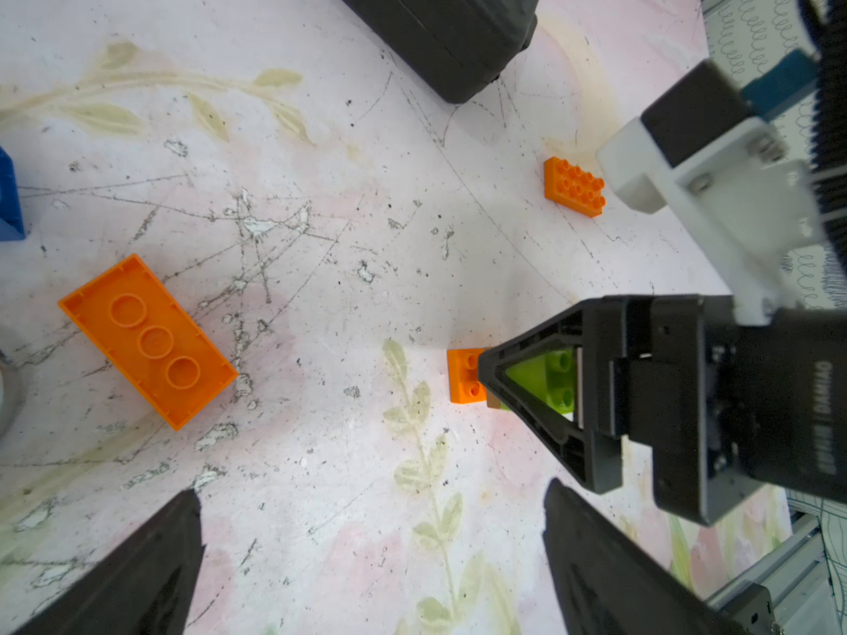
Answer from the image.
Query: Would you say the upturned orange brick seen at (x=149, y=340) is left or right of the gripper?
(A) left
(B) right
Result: (A) left
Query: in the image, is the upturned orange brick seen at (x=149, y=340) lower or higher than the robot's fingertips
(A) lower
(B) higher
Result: (B) higher
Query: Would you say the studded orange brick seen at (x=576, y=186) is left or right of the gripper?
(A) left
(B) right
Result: (B) right
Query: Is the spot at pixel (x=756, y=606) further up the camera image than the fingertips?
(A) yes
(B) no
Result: (B) no
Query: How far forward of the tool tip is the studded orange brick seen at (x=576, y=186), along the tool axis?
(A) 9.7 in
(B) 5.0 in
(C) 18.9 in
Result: (A) 9.7 in
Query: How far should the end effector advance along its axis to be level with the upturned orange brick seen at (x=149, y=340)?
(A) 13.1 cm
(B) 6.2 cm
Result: (B) 6.2 cm
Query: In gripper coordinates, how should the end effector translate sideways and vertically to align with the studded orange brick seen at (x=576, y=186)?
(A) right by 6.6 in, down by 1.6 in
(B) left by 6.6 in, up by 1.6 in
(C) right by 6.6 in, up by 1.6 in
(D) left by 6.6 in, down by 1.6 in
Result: (C) right by 6.6 in, up by 1.6 in
